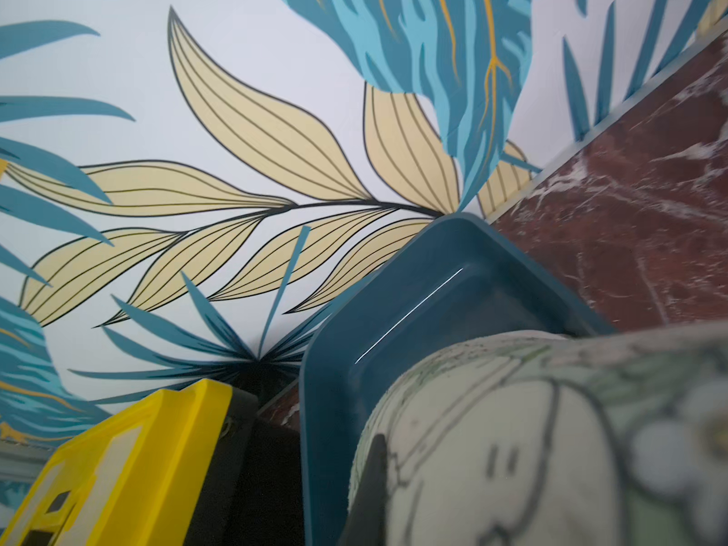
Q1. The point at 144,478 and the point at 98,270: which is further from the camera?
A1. The point at 98,270

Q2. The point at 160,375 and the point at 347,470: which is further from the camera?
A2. The point at 160,375

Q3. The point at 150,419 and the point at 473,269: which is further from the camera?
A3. The point at 473,269

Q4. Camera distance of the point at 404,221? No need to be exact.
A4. 39 cm

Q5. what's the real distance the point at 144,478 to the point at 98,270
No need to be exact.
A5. 23 cm

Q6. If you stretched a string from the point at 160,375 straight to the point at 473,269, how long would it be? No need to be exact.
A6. 45 cm

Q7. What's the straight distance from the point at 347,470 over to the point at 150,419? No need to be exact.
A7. 17 cm

